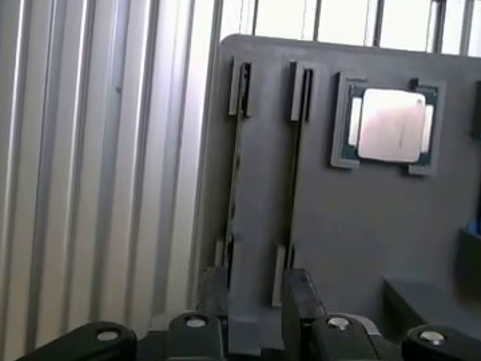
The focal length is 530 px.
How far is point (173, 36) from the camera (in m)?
0.335
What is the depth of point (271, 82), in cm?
32.6
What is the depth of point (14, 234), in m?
0.337
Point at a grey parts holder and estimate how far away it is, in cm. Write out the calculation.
Location: (370, 226)
Edges: (203, 190), (477, 215)
Size in the image = sqrt((477 - 203)**2 + (215 - 190)**2) = 275 px
True size ~ 17.3 cm
Depth = focal length * true size / size in the image = 530 * 17.3 / 275 = 33.3 cm
